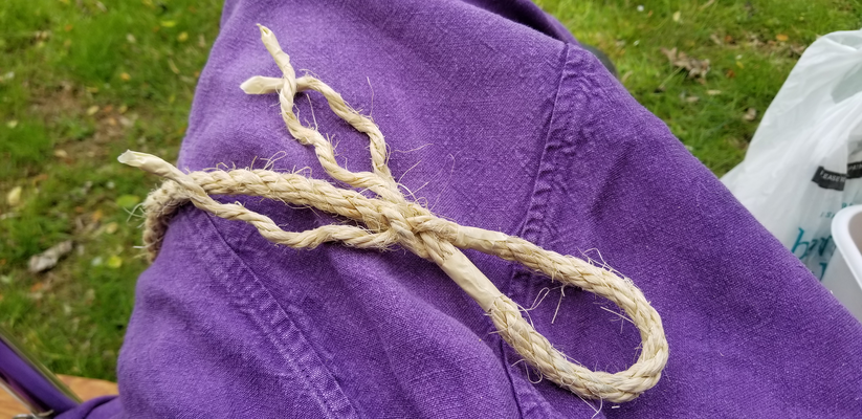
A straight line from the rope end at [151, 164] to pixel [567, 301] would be 15.8 cm long.
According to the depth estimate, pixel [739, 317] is 20.7 cm from the camera.
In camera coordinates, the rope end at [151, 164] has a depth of 20.5 cm.
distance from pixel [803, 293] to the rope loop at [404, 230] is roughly 14.4 cm
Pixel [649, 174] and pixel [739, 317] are 6.1 cm apart.
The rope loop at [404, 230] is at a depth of 19.5 cm.
